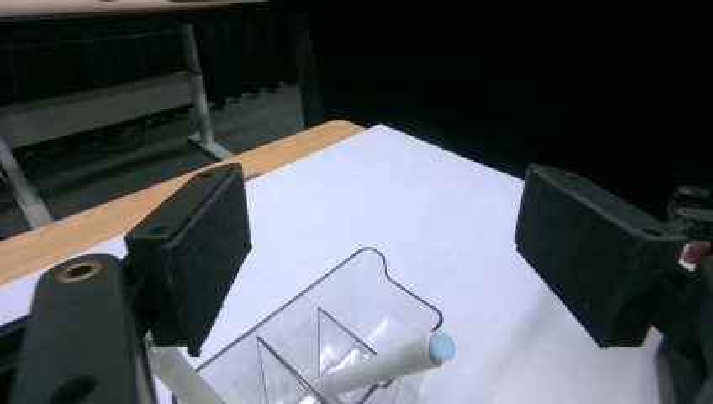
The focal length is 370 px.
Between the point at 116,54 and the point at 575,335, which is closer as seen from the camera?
the point at 575,335

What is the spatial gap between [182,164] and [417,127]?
125.4cm

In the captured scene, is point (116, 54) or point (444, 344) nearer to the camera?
point (444, 344)

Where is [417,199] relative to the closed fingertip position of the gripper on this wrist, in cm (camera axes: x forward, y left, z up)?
(34.6, -6.7, 0.6)

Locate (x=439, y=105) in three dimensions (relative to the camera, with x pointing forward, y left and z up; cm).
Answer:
(94.2, -21.5, 25.1)

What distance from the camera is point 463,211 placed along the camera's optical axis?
443mm

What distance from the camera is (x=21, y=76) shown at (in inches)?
59.35

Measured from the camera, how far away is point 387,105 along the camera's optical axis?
114.4 cm

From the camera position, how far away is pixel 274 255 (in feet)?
1.192

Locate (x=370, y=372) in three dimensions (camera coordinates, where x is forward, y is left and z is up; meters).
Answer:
(0.170, -0.007, -0.080)

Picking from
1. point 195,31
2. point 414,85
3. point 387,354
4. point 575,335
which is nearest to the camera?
point 387,354

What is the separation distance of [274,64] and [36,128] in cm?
153.9

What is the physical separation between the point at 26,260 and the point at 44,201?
147.7 cm

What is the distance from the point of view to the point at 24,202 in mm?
1374

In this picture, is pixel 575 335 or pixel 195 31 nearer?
pixel 575 335

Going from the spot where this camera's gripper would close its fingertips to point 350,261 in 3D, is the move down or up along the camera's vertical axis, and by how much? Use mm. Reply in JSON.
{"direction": "down", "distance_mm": 34}

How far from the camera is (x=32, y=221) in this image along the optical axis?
53.94 inches

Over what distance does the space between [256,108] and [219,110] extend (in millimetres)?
235

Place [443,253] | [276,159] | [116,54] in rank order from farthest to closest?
[116,54] → [276,159] → [443,253]

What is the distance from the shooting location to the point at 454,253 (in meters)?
0.380

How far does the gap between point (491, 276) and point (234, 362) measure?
0.264 meters

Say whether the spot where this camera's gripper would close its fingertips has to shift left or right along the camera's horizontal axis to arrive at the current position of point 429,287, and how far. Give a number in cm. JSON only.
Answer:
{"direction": "right", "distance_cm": 5.8}

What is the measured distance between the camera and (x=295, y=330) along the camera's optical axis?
0.658 ft

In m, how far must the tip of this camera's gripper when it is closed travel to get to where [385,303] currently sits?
0.138

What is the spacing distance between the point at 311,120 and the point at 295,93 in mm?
1172

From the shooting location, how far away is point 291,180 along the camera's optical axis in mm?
476

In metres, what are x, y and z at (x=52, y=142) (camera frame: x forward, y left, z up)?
(1.751, 1.469, 0.291)
